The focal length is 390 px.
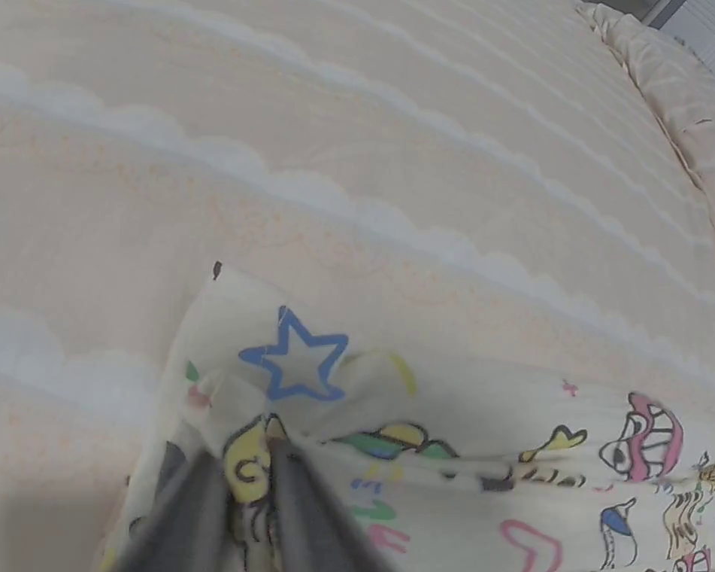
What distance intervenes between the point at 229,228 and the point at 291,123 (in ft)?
0.176

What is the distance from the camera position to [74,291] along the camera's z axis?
75mm

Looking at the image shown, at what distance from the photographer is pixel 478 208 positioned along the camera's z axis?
16.1 centimetres

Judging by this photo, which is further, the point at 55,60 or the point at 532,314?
the point at 532,314

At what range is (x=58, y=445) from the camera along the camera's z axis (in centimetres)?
6.2

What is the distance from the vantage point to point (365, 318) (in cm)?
10.9

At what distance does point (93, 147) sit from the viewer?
9.0 cm

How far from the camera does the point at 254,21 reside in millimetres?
153

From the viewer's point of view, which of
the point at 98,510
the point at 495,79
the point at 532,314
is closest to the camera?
the point at 98,510

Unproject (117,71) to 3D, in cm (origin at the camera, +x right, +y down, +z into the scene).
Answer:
(-8.0, -7.5, 10.5)

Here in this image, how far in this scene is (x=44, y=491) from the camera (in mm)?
58

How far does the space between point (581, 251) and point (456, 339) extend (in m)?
0.113

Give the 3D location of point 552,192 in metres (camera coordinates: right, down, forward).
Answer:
(0.109, -0.049, 0.210)

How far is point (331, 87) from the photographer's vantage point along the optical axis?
15.4 cm

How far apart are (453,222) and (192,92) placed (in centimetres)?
10.7

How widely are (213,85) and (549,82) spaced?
0.327m

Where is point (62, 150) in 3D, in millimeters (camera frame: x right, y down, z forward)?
(-82, -38, 85)

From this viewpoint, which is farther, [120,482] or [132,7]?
[132,7]

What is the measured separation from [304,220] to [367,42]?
137 mm

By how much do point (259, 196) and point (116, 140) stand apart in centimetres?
4.7

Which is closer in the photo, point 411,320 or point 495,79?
point 411,320

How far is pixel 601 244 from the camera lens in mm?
213

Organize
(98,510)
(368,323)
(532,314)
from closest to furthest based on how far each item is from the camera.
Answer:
(98,510), (368,323), (532,314)
